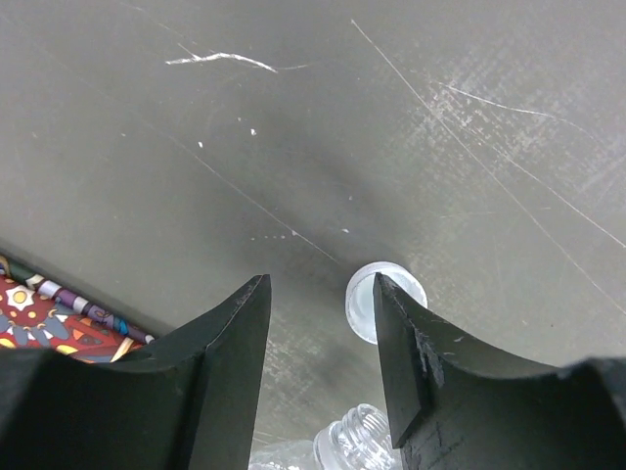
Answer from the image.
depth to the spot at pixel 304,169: 15 centimeters.
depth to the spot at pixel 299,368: 17 centimeters.
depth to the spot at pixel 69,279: 16 centimeters.
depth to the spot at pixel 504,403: 5 centimeters.
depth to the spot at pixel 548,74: 14 centimeters.
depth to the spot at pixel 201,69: 14 centimeters.
